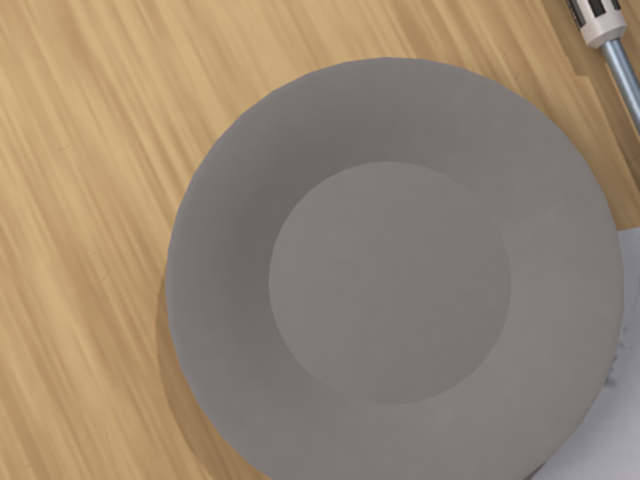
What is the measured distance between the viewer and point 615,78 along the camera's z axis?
0.261 m

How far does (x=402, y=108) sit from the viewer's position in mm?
255

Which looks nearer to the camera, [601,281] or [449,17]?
[601,281]

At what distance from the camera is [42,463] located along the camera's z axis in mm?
257

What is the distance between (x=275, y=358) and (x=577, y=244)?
125 millimetres

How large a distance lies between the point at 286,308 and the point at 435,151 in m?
0.087

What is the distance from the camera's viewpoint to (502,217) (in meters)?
0.259

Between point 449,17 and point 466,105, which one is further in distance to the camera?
point 449,17

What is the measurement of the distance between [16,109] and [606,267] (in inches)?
9.63

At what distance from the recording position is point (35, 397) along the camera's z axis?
259 millimetres

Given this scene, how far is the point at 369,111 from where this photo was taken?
0.256m

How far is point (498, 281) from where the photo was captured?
25.9 cm

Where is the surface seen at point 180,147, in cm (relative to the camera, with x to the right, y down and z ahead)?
(-5.8, -3.8, 26.8)

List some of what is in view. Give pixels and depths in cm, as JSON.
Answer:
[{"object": "plate", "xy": [394, 278], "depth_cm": 25.9}]

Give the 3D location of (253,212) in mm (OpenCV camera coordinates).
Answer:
(-26, -11, 255)

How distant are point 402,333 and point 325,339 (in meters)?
0.031

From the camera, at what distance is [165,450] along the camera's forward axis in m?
0.257

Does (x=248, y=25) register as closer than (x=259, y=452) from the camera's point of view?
No
